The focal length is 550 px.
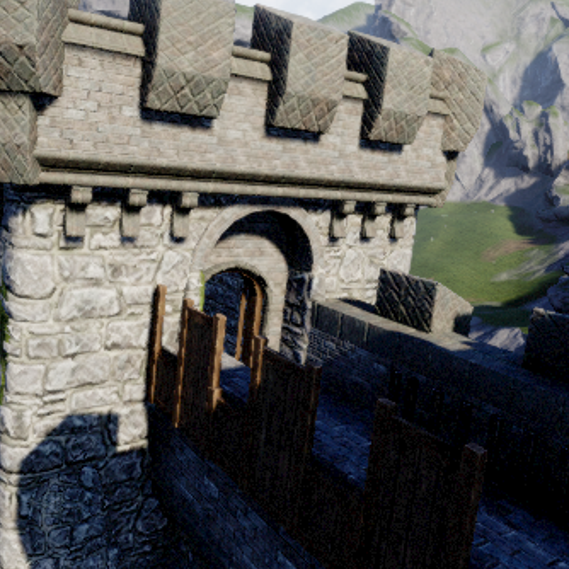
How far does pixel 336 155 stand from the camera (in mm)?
11287

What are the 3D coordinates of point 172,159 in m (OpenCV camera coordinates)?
(-1.89, -2.13, 8.88)

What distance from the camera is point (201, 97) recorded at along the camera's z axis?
854 cm

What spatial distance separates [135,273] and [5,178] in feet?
9.43

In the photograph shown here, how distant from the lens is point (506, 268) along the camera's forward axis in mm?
73882

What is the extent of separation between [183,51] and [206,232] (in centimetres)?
340

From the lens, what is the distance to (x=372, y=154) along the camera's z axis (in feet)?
39.2

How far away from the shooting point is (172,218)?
961 centimetres

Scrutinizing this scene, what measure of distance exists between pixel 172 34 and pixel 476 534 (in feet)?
24.2

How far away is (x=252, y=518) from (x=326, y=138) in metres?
6.99

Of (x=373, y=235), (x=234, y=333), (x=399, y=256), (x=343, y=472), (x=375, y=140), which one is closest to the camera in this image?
(x=343, y=472)

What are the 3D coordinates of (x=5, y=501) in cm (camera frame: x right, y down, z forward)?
(-481, 374, 907)

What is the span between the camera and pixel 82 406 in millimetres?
9424

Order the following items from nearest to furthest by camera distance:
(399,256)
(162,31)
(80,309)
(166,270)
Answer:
(162,31), (80,309), (166,270), (399,256)

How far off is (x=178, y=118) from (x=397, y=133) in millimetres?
5106

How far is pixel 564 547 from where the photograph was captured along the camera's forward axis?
8.12 m

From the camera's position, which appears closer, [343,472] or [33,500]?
[343,472]

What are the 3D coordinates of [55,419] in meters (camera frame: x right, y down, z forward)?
(-3.98, 2.34, 9.14)

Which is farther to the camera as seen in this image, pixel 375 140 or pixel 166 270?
pixel 375 140

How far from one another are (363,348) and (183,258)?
4.00 m

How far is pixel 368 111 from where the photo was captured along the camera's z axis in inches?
446

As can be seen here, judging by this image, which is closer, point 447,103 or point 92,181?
point 92,181

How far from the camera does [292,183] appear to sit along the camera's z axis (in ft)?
35.4
